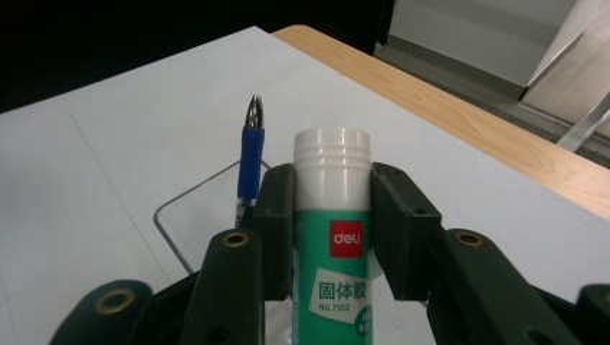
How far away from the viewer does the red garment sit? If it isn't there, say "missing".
missing

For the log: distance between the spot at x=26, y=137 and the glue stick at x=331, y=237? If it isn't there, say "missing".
approximately 39.9 cm

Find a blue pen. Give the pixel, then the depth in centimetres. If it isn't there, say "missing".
x=252, y=168, 16.2 cm

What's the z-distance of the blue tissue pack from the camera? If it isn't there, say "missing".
missing

